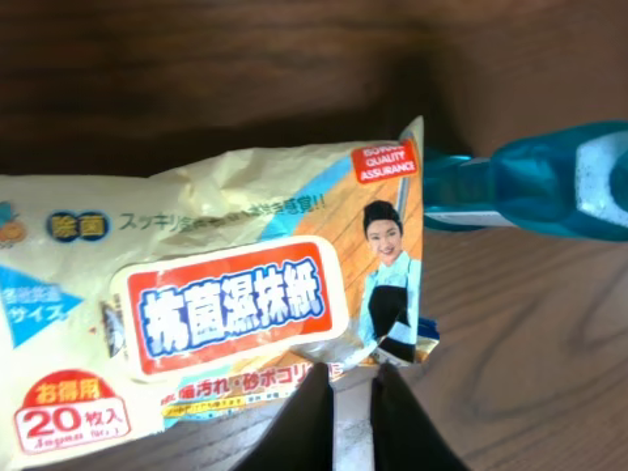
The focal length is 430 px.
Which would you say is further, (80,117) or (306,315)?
(80,117)

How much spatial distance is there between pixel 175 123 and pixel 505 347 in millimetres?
237

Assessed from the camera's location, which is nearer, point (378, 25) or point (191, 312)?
point (191, 312)

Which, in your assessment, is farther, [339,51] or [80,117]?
[339,51]

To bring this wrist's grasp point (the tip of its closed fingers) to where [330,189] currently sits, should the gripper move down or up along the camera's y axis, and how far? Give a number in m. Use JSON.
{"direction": "up", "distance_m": 0.054}

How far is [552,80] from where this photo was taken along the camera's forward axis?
10.74 inches

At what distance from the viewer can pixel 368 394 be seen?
24.3 cm

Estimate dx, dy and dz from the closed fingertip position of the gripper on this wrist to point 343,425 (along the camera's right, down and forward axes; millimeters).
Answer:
(10, 74, 144)

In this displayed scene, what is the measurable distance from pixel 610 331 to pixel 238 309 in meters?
0.277

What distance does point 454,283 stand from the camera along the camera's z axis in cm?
25.6

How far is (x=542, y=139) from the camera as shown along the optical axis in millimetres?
155

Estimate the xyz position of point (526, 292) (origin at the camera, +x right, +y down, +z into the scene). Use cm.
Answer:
(14.1, 3.8, 27.1)

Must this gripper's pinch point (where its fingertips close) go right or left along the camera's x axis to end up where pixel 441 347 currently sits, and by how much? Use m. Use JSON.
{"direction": "right", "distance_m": 0.071}

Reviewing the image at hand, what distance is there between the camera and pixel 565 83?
27.6cm

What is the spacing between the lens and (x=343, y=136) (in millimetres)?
234

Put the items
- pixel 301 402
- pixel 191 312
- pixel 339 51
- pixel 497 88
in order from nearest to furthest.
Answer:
1. pixel 301 402
2. pixel 191 312
3. pixel 339 51
4. pixel 497 88

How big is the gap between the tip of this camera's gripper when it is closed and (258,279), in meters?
0.088

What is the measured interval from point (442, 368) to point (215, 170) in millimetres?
178

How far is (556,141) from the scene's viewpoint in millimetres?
146

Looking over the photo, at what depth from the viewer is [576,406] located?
0.285 metres

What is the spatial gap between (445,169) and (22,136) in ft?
0.637

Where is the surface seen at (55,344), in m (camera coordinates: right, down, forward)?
(-0.098, 0.042, 0.170)

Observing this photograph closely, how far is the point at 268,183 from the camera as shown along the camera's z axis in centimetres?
18.5

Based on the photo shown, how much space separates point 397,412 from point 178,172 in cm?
14.2

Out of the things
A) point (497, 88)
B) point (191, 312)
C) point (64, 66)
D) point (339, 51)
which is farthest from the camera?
point (497, 88)

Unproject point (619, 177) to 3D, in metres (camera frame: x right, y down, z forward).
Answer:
(0.093, -0.018, 0.122)
